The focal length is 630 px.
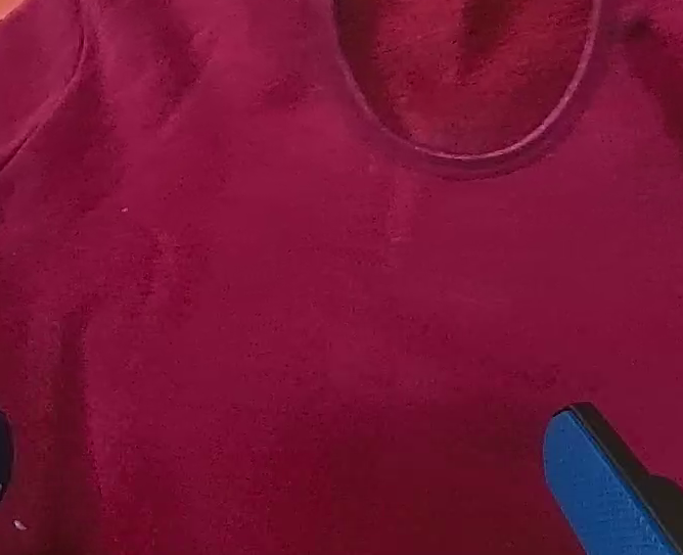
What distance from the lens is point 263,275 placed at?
19.3 centimetres

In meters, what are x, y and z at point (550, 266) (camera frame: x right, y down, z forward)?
(0.063, -0.003, 0.182)

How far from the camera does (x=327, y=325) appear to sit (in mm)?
184

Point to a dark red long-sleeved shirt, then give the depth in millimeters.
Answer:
(368, 280), 189 millimeters

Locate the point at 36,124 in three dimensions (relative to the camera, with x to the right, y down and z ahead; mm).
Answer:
(-118, -59, 220)

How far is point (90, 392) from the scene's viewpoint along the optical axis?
176 mm

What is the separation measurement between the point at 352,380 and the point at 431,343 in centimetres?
2.5

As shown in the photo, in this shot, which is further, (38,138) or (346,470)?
(38,138)

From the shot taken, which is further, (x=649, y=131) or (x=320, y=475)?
(x=649, y=131)

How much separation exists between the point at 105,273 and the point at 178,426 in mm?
58

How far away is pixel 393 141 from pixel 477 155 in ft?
0.095

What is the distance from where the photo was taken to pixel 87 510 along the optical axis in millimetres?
159

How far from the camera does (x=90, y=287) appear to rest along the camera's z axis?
0.192 meters

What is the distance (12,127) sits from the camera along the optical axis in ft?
0.721

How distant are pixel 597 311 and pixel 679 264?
3.2 centimetres

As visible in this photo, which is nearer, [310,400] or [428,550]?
[428,550]

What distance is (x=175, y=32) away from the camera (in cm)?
22.7

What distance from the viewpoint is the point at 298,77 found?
8.54 inches
